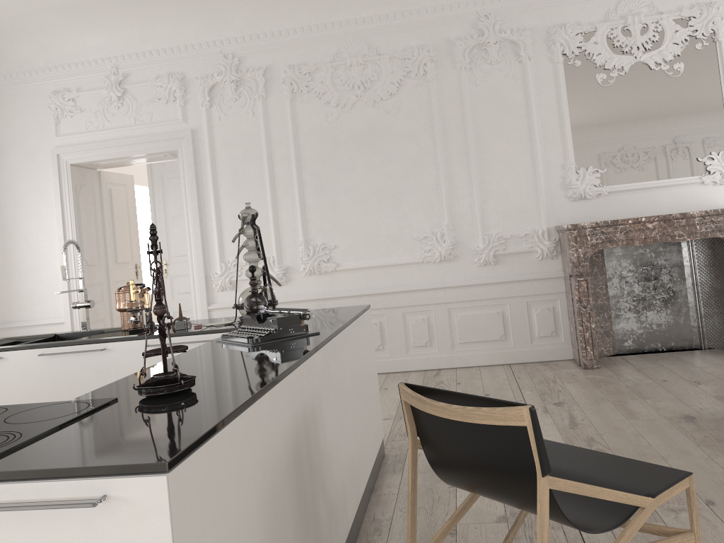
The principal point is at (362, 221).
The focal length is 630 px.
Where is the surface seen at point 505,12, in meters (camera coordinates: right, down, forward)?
(1.36, -1.98, 5.92)

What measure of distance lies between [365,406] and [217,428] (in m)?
1.96

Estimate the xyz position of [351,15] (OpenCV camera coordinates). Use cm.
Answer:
(-10, -202, 613)

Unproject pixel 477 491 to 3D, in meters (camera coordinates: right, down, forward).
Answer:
(0.37, 0.85, 1.98)

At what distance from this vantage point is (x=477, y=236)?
233 inches

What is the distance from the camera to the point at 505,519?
8.85 feet

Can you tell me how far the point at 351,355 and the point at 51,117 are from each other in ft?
17.0

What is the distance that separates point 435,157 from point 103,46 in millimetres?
3630

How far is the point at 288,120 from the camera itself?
6221 mm

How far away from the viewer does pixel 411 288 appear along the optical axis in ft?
19.6

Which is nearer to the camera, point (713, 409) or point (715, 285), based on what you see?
point (713, 409)

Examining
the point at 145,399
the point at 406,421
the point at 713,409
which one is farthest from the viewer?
the point at 713,409

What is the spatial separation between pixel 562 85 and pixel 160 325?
4903 millimetres

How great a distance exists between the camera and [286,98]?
20.3ft

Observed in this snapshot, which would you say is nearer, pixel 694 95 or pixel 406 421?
pixel 406 421

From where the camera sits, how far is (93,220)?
6935mm

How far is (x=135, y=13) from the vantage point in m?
6.21

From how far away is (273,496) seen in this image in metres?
1.65

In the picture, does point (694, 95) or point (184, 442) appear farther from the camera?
point (694, 95)

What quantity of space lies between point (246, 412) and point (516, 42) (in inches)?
203

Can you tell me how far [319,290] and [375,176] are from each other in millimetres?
1245

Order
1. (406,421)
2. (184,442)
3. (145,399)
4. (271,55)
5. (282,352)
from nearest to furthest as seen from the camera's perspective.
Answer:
(184,442), (145,399), (406,421), (282,352), (271,55)

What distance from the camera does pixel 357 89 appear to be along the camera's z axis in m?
6.11
